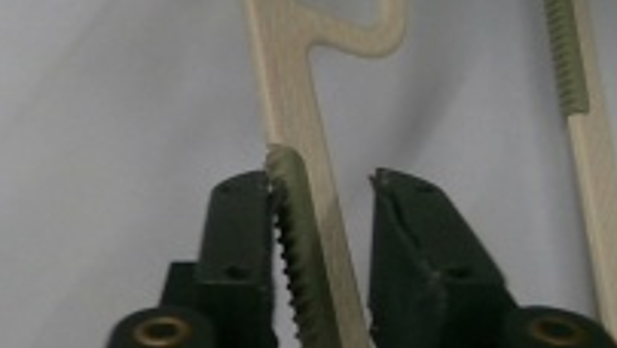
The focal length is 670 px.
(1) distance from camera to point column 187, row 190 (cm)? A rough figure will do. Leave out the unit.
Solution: 17
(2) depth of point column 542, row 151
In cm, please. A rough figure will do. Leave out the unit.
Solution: 16
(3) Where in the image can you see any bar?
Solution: column 563, row 7
